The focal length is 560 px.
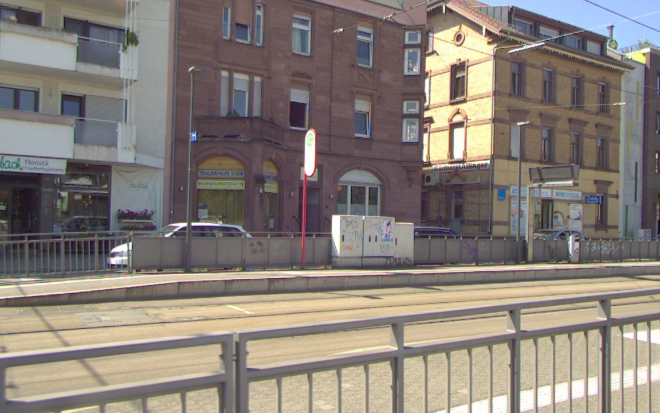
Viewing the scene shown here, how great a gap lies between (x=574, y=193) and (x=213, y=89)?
87.0 ft

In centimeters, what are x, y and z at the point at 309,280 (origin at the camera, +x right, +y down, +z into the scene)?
(-46, 159, 1265)

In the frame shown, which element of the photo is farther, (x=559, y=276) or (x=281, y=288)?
(x=559, y=276)

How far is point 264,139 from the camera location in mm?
24822

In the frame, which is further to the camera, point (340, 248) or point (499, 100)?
point (499, 100)

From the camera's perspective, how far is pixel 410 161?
2982 cm

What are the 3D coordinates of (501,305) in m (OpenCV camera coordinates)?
(3.31, 1.86, 11.21)

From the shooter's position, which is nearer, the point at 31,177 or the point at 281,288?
the point at 281,288

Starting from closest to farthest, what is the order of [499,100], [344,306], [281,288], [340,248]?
[344,306], [281,288], [340,248], [499,100]

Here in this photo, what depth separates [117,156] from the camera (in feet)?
65.8

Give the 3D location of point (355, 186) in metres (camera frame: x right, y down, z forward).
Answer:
(1.52, -1.17, 34.54)

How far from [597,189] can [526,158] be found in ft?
26.2

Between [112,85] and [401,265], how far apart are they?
43.5 ft

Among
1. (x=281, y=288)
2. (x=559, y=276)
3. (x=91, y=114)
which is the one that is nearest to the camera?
(x=281, y=288)

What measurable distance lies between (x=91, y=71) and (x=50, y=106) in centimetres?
234

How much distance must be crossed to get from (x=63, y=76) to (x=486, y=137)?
23914mm

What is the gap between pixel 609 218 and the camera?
4155 cm

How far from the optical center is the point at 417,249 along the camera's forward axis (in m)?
17.7

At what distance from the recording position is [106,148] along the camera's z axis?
65.0 ft

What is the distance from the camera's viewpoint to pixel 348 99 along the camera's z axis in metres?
28.1

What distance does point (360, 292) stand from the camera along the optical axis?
1255 centimetres

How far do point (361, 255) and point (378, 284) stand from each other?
2.33 metres

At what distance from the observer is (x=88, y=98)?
69.5ft
